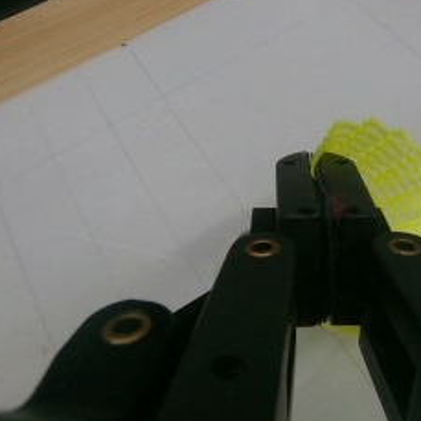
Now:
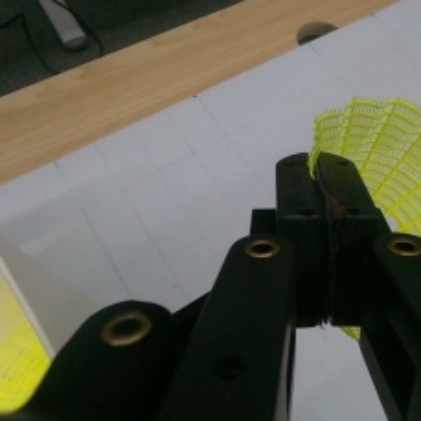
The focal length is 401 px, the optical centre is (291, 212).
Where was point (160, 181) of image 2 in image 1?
[54, 171]
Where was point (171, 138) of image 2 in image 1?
[81, 107]
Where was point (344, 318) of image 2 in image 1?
on the gripper
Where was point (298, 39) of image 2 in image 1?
out of view
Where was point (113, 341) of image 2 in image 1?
on the gripper
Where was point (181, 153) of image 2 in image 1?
[91, 128]
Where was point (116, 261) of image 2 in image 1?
out of view
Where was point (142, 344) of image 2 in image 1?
on the gripper
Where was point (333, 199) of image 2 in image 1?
on the gripper
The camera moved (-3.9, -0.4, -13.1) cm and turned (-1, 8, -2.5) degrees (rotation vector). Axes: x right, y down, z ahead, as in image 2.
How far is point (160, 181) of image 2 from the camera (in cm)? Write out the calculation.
In image 1: (54, 171)
Lens distortion: small
With the camera's turn undone = (54, 171) rotated by (1, -8, 2.5) degrees = (-27, 147)
Shift in x = -27 - 160 = -187 px
Pixels from centre = -27 - 291 = -318 px
Depth = (focal length × move right - pixels from centre × move ahead) / shift = (401 × (-3.9) - (-318) × (-13.1)) / (-187) = (-1563.9 - 4165.8) / (-187) = -5729.7 / (-187) = 30.6 cm
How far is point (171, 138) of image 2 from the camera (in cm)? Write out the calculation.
In image 1: (81, 107)
Lens distortion: small
With the camera's turn undone = (81, 107) rotated by (1, -8, 2.5) degrees = (8, 78)
Shift in x = 8 - 171 = -163 px
Pixels from centre = 8 - 291 = -283 px
Depth = (focal length × move right - pixels from centre × move ahead) / shift = (401 × (-3.9) - (-283) × (-13.1)) / (-163) = (-1563.9 - 3707.3) / (-163) = -5271.2 / (-163) = 32.3 cm
